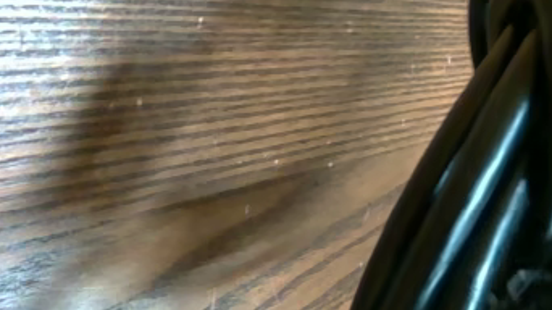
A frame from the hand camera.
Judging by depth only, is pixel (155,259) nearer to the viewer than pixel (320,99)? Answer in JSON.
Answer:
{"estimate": true}
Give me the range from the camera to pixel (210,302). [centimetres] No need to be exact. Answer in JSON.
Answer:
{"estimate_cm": 15}
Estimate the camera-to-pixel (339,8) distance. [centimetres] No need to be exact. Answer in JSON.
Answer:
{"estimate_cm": 16}
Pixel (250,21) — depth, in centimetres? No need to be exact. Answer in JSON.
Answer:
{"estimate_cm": 14}
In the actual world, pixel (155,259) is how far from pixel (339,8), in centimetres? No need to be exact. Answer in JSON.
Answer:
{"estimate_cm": 9}
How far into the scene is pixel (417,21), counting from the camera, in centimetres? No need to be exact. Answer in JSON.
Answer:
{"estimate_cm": 18}
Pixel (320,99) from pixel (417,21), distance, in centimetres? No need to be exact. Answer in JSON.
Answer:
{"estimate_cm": 5}
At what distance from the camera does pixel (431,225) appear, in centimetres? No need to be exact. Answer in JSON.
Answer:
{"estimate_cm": 6}
